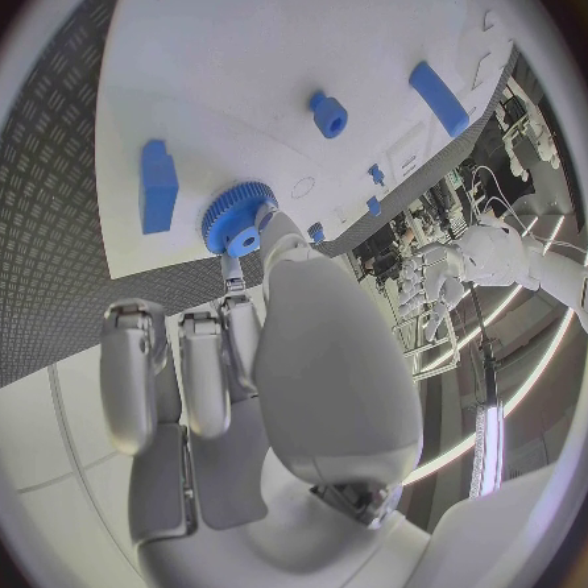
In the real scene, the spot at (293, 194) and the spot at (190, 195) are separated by 9.1 centimetres, point to point.
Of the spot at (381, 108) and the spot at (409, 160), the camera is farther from the spot at (409, 160).
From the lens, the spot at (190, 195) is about 8.4 centimetres away.
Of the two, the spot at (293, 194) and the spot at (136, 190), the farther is the spot at (293, 194).
